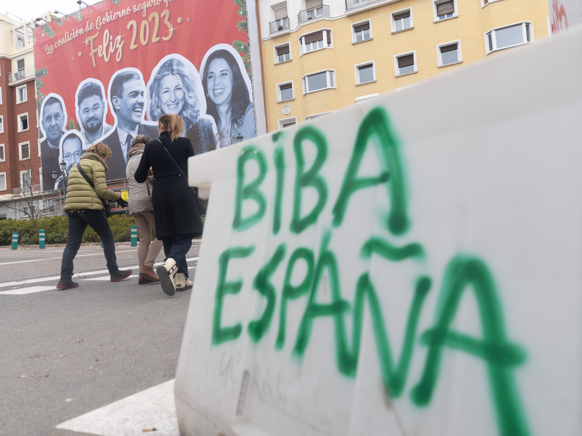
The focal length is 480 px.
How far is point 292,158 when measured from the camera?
154 centimetres

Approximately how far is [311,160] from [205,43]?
3569 cm

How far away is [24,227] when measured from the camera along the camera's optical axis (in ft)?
75.3

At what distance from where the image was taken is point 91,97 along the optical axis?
40.5m

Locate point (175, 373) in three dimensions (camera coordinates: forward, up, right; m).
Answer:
(2.04, -0.66, -0.49)

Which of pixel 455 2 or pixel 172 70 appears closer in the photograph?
pixel 455 2

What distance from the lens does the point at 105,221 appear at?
6202mm

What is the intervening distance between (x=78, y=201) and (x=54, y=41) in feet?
148

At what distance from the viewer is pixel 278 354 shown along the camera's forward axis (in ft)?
4.63

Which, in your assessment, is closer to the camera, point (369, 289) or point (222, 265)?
point (369, 289)

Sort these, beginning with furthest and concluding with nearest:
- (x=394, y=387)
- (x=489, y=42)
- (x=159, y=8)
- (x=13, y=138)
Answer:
(x=13, y=138), (x=159, y=8), (x=489, y=42), (x=394, y=387)

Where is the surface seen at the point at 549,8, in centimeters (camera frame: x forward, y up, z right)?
(239, 105, 130)

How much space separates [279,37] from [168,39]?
9156 mm

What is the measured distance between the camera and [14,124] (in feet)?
154

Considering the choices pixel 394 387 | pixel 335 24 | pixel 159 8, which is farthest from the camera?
pixel 159 8

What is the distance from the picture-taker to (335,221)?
4.39ft

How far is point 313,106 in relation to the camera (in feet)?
101

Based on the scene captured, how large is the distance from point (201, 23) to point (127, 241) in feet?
69.3

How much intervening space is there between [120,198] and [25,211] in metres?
43.2

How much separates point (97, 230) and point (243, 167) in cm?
500

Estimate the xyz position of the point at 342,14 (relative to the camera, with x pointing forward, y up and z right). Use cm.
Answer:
(3120, 1332, 336)

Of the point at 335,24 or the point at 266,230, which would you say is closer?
the point at 266,230

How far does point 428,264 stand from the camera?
1069 mm
